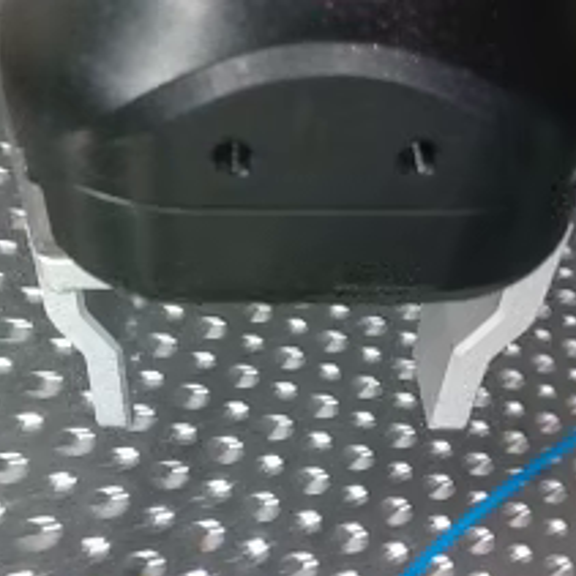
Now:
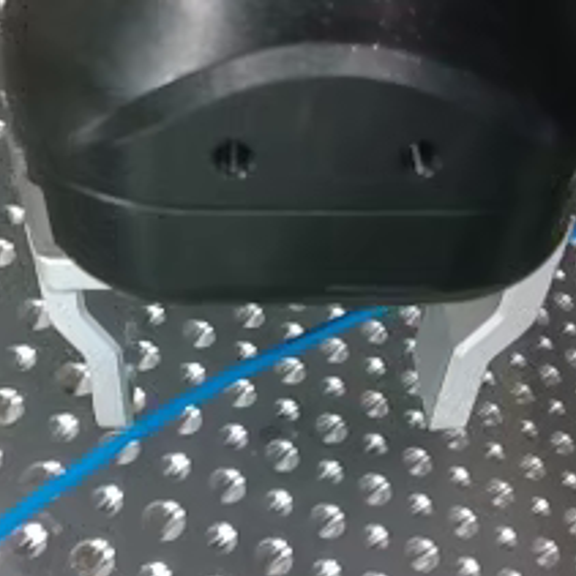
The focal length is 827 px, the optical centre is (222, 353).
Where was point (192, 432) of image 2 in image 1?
[487, 473]
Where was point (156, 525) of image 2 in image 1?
[476, 543]
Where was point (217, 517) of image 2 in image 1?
[515, 538]
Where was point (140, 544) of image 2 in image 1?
[467, 557]
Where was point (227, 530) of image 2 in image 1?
[524, 548]
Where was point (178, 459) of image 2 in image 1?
[481, 494]
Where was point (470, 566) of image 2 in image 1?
out of view
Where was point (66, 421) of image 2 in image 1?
[402, 466]
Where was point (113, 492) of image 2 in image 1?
[443, 519]
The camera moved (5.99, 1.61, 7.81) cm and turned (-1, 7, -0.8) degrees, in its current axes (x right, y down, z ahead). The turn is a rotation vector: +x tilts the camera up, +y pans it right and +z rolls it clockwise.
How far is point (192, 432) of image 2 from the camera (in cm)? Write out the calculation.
In image 1: (487, 473)
Lens distortion: small
Without the rotation = (487, 473) rotated by (1, -7, 0.8) degrees = (377, 458)
Parallax in x = 377 - 192 = 185 px
Pixels from centre = 377 - 222 = 155 px
Depth = (focal length · move right - pixels from centre · move ahead) / parallax = (827 · 5.99 - 155 · 7.81) / 185 = (4953.73 - 1210.55) / 185 = 3743.18 / 185 = 20.2 cm
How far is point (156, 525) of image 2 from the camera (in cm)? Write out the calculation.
In image 1: (476, 543)
Lens distortion: small
Without the rotation = (476, 543) rotated by (1, -7, 0.8) degrees = (366, 525)
Parallax in x = 366 - 156 = 210 px
Pixels from centre = 366 - 222 = 144 px
Depth = (focal length · move right - pixels from centre · move ahead) / parallax = (827 · 5.99 - 144 · 7.81) / 210 = (4953.73 - 1124.64) / 210 = 3829.09 / 210 = 18.2 cm
